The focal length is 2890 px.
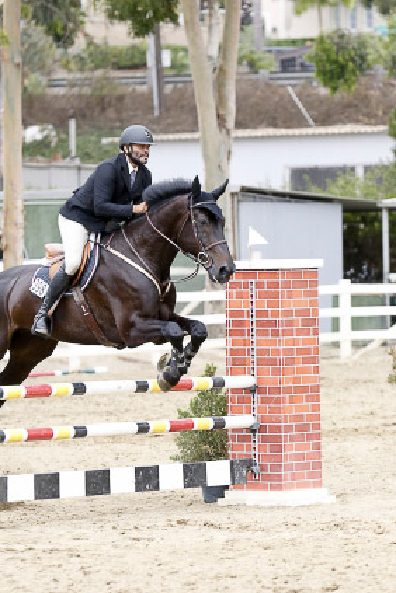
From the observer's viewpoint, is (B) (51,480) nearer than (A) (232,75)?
Yes

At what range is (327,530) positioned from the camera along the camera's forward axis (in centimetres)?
1532

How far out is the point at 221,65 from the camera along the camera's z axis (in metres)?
46.5

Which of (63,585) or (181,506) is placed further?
(181,506)

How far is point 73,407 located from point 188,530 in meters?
17.5

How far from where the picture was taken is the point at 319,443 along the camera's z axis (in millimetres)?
18018

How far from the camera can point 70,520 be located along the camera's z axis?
55.8ft

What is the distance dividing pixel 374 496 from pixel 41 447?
8199mm

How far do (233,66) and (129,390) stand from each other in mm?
29913

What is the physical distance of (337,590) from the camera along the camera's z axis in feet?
39.2

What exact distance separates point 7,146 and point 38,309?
22.7 m

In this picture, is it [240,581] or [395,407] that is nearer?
[240,581]

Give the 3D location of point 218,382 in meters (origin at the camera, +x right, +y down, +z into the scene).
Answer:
(0.12, 0.51, 17.07)

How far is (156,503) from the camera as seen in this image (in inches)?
730

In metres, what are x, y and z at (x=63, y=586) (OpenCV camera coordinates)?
(-0.58, 1.25, 12.47)

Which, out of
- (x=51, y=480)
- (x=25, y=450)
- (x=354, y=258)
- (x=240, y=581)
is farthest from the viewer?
(x=354, y=258)

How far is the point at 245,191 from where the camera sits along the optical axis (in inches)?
1971

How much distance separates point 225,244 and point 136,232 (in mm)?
1150

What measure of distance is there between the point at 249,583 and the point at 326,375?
27108mm

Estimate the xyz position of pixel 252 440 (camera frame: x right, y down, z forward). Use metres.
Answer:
(0.33, 0.89, 17.84)

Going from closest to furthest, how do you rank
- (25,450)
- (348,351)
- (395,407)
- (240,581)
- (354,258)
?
(240,581), (25,450), (395,407), (348,351), (354,258)

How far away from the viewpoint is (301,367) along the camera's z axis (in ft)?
58.1

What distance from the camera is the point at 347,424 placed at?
28.2m
